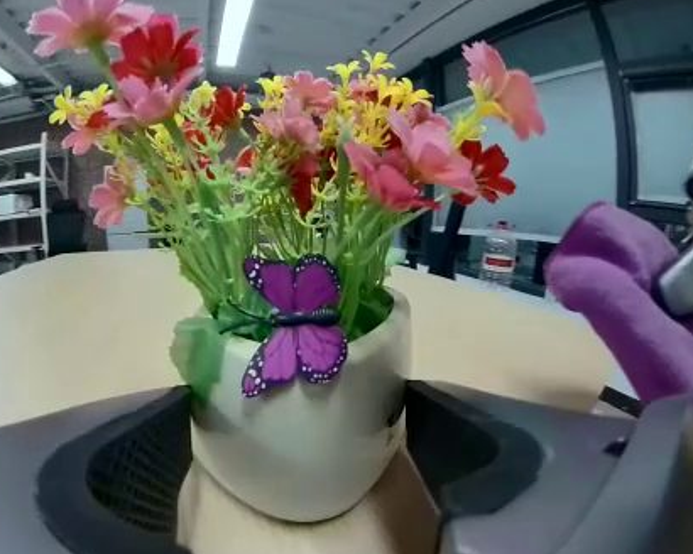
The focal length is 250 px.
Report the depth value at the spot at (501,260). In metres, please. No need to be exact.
1.95 metres.

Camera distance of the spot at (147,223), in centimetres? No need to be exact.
253 centimetres.

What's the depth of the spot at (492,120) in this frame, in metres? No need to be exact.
1.99 metres.

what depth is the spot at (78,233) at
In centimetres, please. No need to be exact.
207 centimetres.

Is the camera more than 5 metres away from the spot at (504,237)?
No.

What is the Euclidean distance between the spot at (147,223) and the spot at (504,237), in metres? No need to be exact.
3.77 metres.

